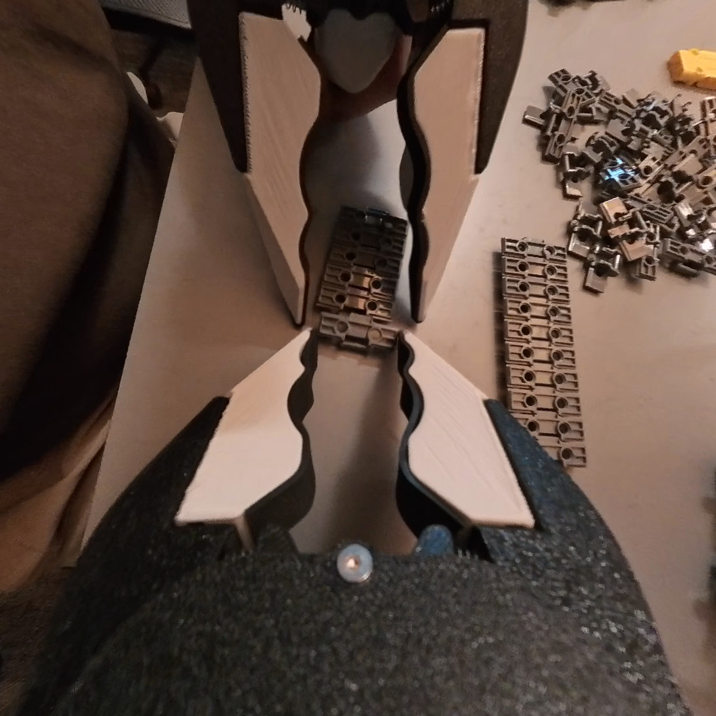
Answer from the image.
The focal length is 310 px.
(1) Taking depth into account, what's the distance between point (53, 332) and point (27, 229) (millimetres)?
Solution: About 54 millimetres.
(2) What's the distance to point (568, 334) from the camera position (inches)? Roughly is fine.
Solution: About 6 inches.
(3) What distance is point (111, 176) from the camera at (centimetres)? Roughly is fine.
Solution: About 17 centimetres.
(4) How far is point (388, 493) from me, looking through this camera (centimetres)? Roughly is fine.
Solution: About 14 centimetres.
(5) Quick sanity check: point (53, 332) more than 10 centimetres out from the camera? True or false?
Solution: True.
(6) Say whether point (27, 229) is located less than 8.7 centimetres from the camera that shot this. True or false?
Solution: False.
